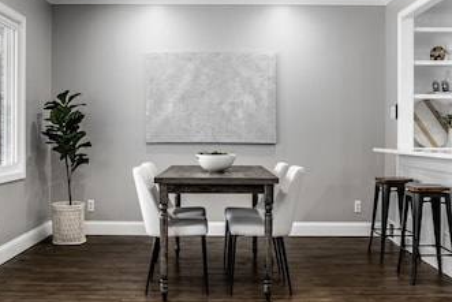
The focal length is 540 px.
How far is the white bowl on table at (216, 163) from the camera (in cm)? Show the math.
Edges: (196, 157), (235, 157)
Actual size ~ 30.8 cm
Size in pixels = 235 - 196 = 39 px
Depth = focal length * actual size / size in pixels = 540 * 30.8 / 39 = 426.5 cm
